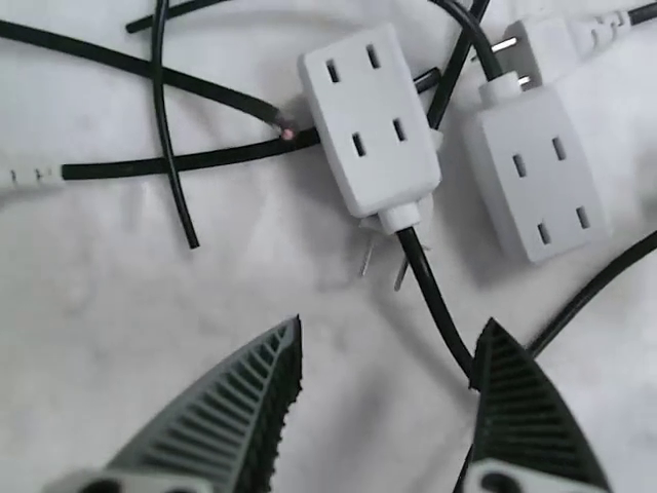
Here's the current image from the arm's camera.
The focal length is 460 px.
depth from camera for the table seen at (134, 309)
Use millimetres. I'd estimate 157 mm.
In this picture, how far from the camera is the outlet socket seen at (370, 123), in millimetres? 131 mm from the camera.
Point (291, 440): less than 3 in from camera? Nope
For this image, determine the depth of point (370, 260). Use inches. I'd say 6.2 in.
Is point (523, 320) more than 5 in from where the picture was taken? Yep
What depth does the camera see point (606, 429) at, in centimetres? 16.3 cm, roughly.
